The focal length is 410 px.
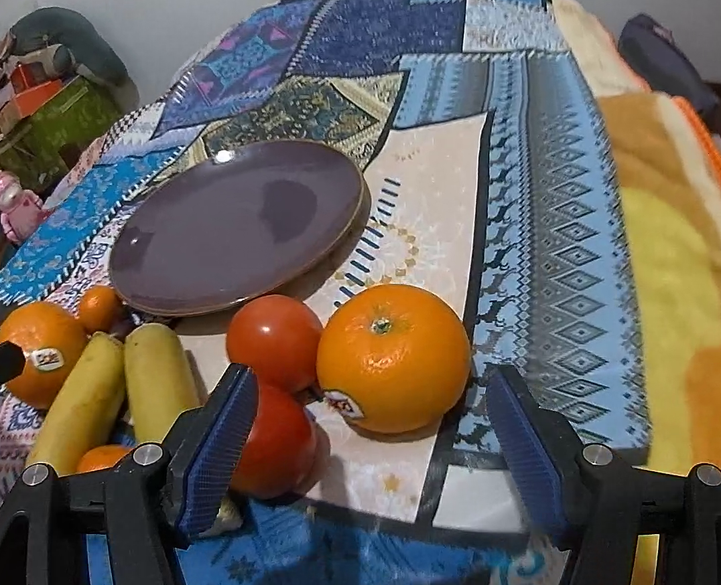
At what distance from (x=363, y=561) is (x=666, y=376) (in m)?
0.147

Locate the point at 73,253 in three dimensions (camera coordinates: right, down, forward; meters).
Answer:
(-0.278, -0.034, 0.330)

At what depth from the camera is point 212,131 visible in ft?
1.410

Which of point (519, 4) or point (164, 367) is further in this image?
point (519, 4)

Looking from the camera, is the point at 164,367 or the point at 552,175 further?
the point at 552,175

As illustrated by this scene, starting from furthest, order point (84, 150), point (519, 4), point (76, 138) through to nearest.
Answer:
point (76, 138)
point (84, 150)
point (519, 4)

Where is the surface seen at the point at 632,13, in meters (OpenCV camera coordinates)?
(0.989, -0.999, 1.000)

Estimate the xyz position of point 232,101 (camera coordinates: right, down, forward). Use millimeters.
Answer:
(-161, -236, 461)

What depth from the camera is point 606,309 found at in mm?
169

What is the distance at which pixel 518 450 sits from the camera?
0.280 ft

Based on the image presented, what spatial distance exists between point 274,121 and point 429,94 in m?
0.156

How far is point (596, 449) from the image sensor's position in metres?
0.071

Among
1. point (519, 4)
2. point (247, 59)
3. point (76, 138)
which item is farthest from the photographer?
point (76, 138)

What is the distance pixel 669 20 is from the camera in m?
0.968

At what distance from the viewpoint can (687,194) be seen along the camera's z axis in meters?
0.182

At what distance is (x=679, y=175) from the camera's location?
0.188 meters

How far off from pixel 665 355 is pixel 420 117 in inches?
11.18

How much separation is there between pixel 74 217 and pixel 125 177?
8.5cm

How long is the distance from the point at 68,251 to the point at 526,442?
41.4cm

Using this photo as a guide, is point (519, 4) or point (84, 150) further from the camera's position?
point (84, 150)

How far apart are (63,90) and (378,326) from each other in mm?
1707

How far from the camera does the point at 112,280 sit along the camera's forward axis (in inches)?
9.53

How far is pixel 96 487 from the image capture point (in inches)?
2.51
